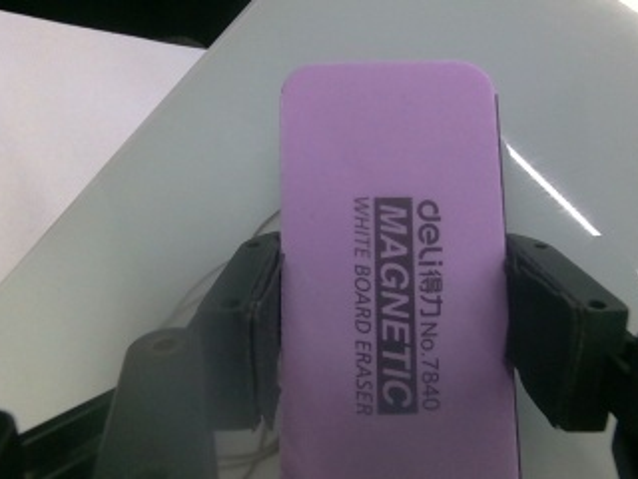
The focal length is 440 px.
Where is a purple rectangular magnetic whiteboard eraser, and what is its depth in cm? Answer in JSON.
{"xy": [397, 406], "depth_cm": 7.9}
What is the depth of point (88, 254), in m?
0.184
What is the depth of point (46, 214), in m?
0.274
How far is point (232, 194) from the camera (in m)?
0.158
